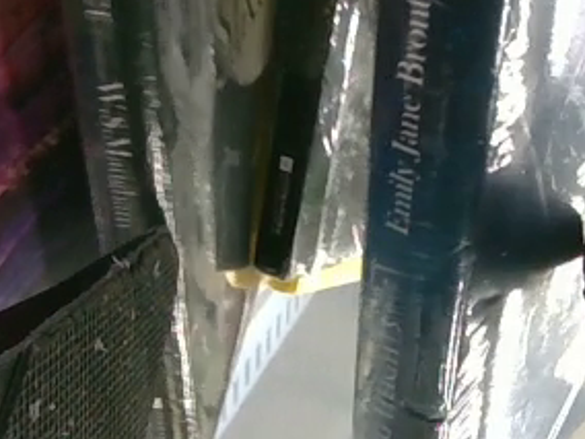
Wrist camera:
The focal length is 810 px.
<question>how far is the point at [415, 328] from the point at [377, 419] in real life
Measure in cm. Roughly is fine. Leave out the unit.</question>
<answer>2</answer>
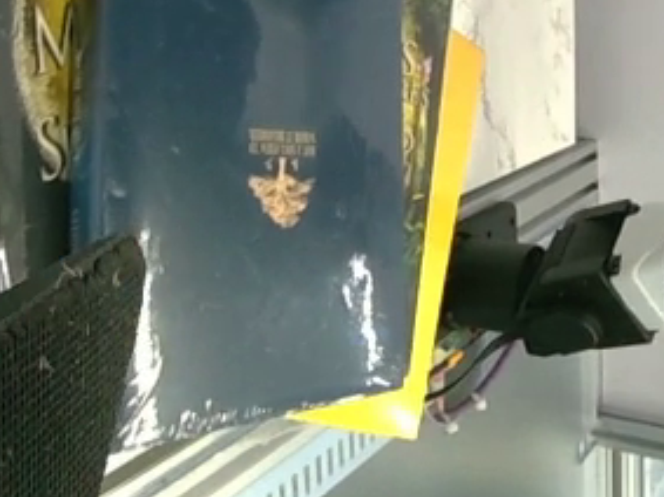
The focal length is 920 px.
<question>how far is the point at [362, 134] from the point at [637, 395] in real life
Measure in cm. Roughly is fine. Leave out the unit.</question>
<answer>64</answer>
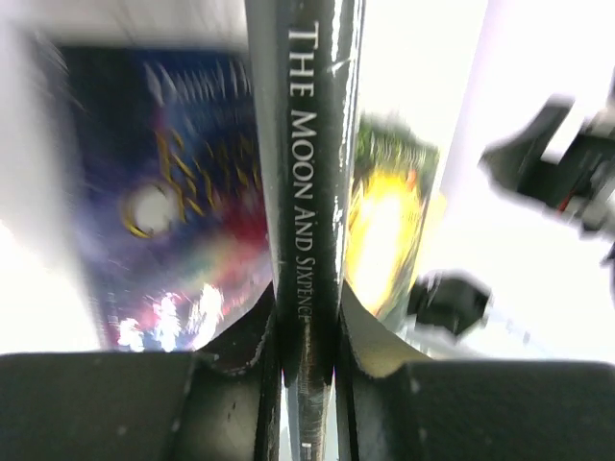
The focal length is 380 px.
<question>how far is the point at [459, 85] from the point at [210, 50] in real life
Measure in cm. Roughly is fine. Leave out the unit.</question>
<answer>64</answer>
